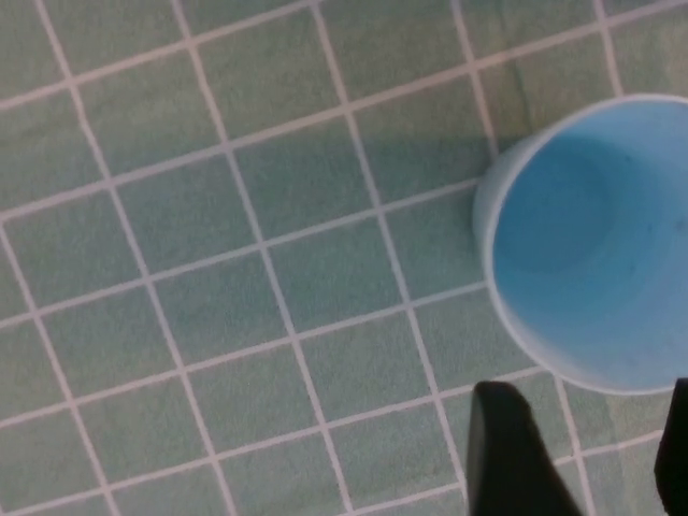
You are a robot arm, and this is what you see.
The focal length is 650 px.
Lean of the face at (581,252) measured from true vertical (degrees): 84
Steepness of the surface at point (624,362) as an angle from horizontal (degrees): 77
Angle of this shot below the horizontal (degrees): 81
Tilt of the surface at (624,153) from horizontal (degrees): 82
